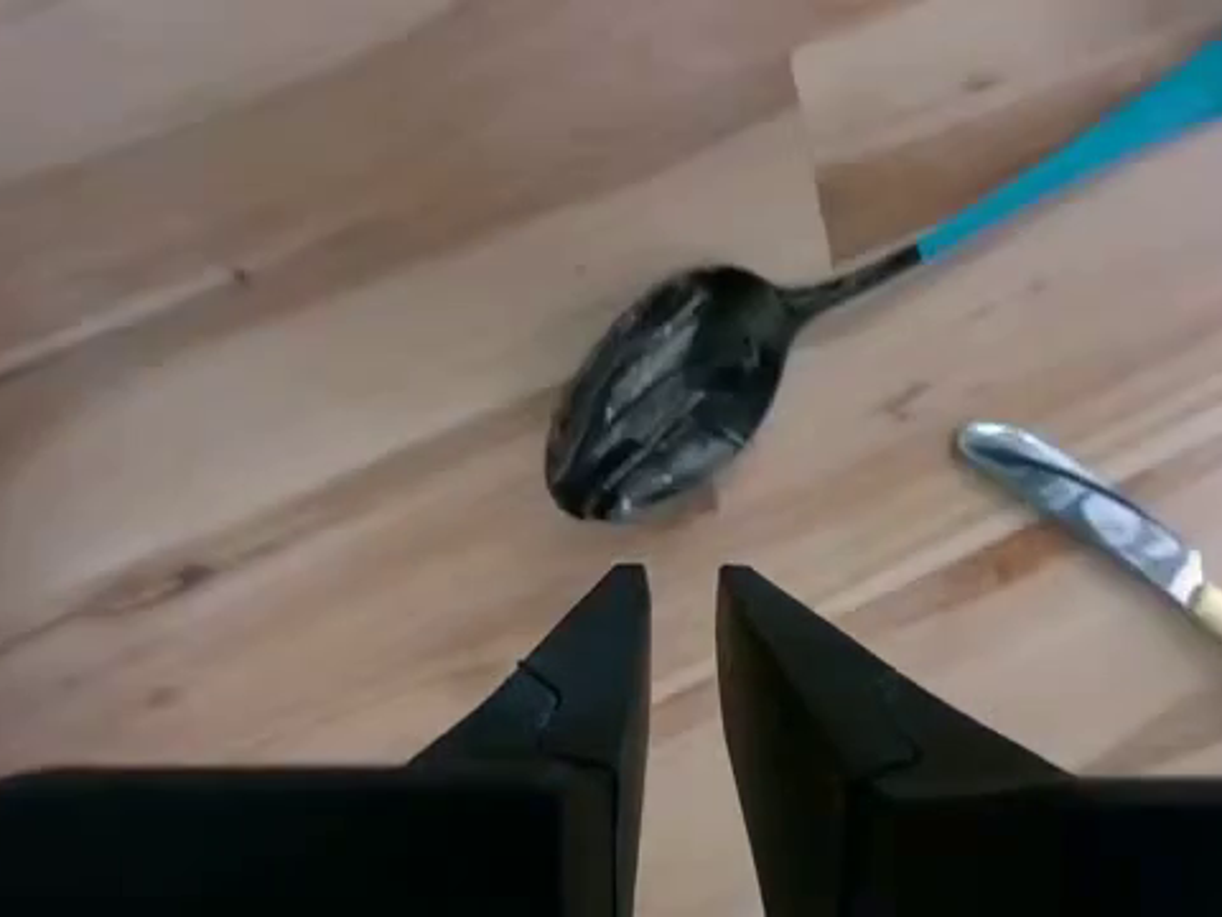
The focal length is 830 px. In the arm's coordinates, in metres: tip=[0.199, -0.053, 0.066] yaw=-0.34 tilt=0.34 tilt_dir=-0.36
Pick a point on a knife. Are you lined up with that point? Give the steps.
Knife: at (1004, 449)
Going straight down, the gripper lands at: (595, 496)
Offset right in the image: about 0.113 m
Offset up in the image: about -0.012 m (measured parallel to the ground, though from here the point appears above the landing spot)
Image right, in the arm's axes = (cos(yaw), sin(yaw)) = (cos(-0.34), sin(-0.34)) = (0.943, -0.333)
Image up, in the arm's axes = (-sin(yaw), cos(yaw)) = (0.333, 0.943)
Move = offset right * image right + offset up * image up = 0.113 * (0.943, -0.333) + (-0.012) * (0.333, 0.943) = (0.103, -0.049) m
New position = tip + move = (0.199, -0.053) + (0.103, -0.049) = (0.302, -0.102) m
Length of the move = sqrt(0.103^2 + (-0.049)^2) = 0.114 m
Lined up (within 0.02 m)? 0.114 >= 0.02, so no
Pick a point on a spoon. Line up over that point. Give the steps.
Spoon: at (670, 393)
Going straight down, the gripper lands at: (595, 496)
Offset right in the image: about 0.016 m
Offset up in the image: about 0.016 m
Image right, in the arm's axes = (cos(yaw), sin(yaw)) = (cos(-0.34), sin(-0.34)) = (0.943, -0.333)
Image up, in the arm's axes = (-sin(yaw), cos(yaw)) = (0.333, 0.943)
Move = offset right * image right + offset up * image up = 0.016 * (0.943, -0.333) + 0.016 * (0.333, 0.943) = (0.020, 0.010) m
New position = tip + move = (0.199, -0.053) + (0.020, 0.010) = (0.219, -0.043) m
Length of the move = sqrt(0.020^2 + 0.010^2) = 0.022 m
Already lined up (within 0.02 m)? 0.022 >= 0.02, so no
